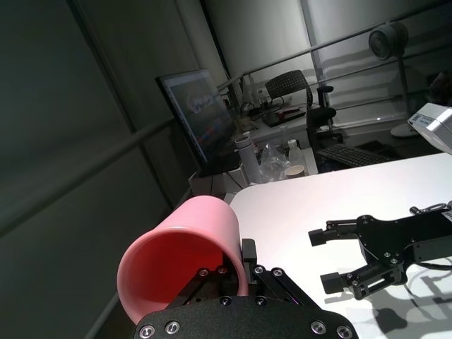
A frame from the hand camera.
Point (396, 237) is 12.3 centimetres above the tabletop.
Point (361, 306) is 0.0 centimetres above the tabletop.
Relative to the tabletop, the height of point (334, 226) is 11.3 centimetres.
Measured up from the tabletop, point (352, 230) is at 11.0 centimetres.
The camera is 33.1 centimetres above the tabletop.
